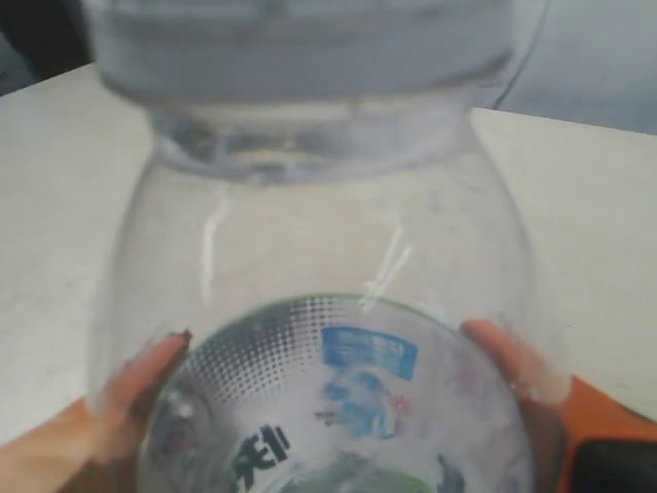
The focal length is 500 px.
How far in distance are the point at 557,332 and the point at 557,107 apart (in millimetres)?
352

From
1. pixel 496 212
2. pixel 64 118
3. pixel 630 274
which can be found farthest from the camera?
pixel 64 118

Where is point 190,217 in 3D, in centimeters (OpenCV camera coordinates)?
(-10.5, -0.6, 38.8)

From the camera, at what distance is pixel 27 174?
50.3cm

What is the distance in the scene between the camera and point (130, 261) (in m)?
0.361

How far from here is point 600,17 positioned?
1.602 ft

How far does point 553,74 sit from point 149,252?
0.448m

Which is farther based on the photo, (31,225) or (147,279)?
(31,225)

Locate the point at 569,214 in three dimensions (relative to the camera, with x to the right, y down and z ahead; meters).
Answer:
(0.179, -0.008, 0.378)

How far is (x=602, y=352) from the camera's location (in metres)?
0.274

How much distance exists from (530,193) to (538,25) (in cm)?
22.8

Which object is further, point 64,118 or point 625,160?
point 64,118

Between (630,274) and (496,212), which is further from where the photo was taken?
(496,212)

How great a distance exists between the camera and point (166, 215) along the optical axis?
1.296ft

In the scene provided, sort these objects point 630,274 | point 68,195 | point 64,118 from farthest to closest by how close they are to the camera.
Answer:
point 64,118
point 68,195
point 630,274

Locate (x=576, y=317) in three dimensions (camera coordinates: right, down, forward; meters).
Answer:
(0.144, 0.054, 0.295)

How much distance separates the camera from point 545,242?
35.2 centimetres

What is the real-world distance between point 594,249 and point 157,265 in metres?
0.298

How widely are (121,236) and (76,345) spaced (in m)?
0.110

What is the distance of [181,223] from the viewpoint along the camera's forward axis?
38.4cm

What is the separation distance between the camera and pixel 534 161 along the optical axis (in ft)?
1.447

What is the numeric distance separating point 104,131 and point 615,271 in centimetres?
52.1

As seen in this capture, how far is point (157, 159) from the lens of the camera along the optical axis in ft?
1.564
